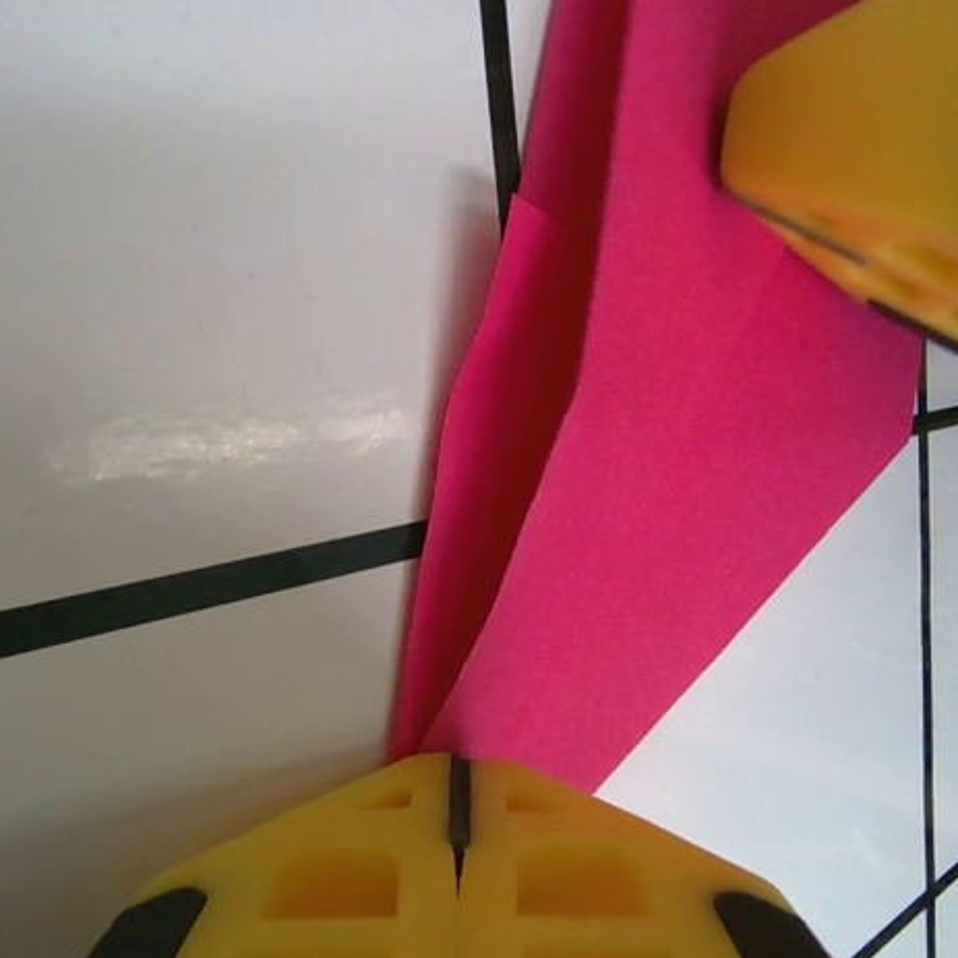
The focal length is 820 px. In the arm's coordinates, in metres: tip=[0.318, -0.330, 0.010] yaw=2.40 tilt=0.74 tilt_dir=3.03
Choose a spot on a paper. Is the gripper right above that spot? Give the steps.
Paper: pixel (679, 458)
Going straight down, the gripper lands at: (441, 789)
Gap right in the picture ≈ 0.038 m
Gap up in the picture ≈ 0.039 m
Picture right, in the arm's axes = (cos(yaw), sin(yaw)) = (cos(2.40), sin(2.40)) = (-0.737, 0.675)
Picture up, in the arm's axes = (-sin(yaw), cos(yaw)) = (-0.675, -0.737)
Move = gap right × picture right + gap up × picture up = 0.038 × (-0.737, 0.675) + 0.039 × (-0.675, -0.737) = (-0.054, -0.003) m
New position = tip + move = (0.318, -0.330) + (-0.054, -0.003) = (0.264, -0.333) m
Distance to move = √((-0.054)² + (-0.003)²) = 0.054 m
Lined up (within 0.02 m)? 0.054 ≥ 0.02, so no
